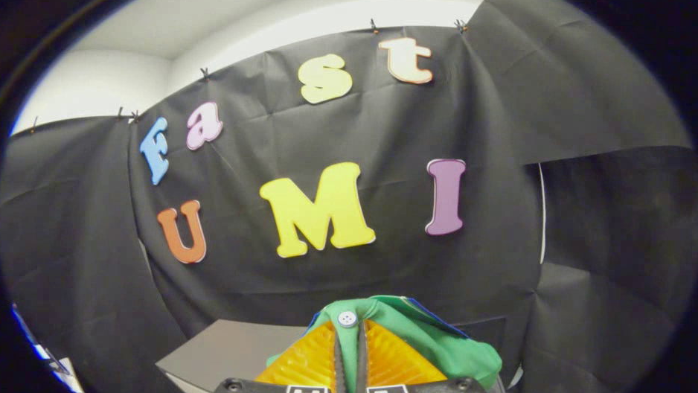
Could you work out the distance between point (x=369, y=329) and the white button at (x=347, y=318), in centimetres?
1.4cm
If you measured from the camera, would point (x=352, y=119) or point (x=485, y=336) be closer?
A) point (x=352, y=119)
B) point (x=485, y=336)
B
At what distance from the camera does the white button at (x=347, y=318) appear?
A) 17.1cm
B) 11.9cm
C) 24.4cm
B
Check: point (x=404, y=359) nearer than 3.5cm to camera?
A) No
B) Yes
A
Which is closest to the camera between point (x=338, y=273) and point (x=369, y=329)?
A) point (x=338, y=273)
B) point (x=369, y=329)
B
